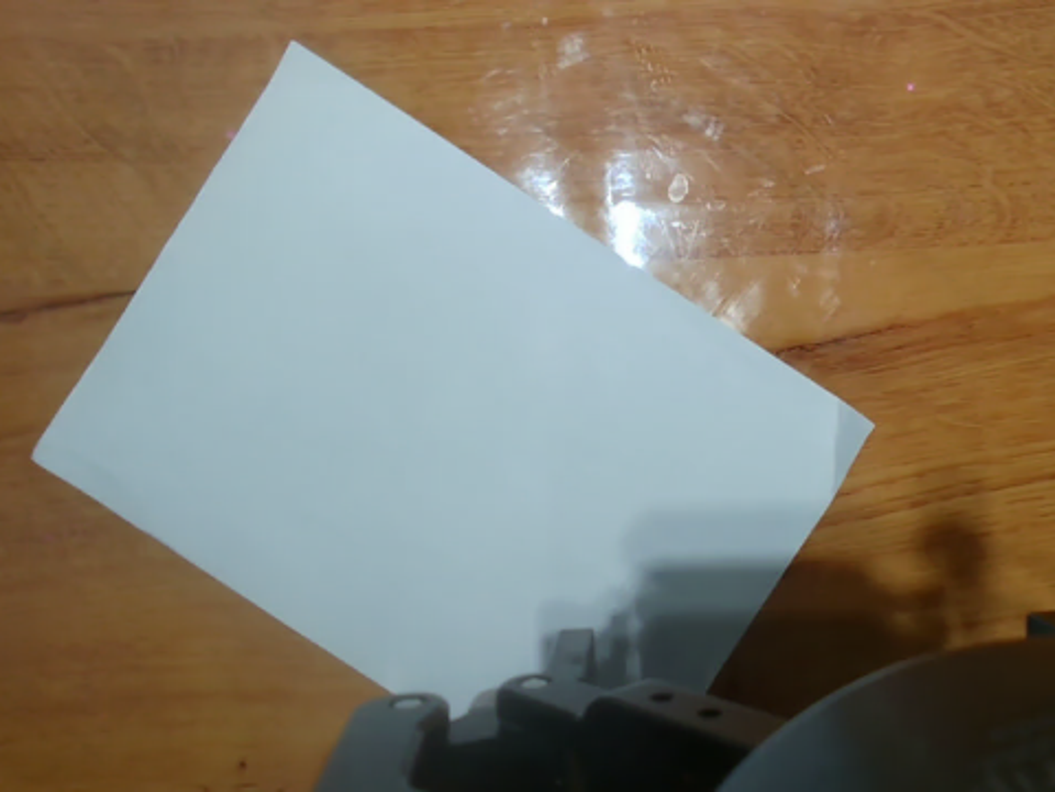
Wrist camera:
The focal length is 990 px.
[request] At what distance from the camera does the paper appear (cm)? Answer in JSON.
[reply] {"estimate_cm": 42.8}
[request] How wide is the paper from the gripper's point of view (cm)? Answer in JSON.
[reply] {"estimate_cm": 21.0}
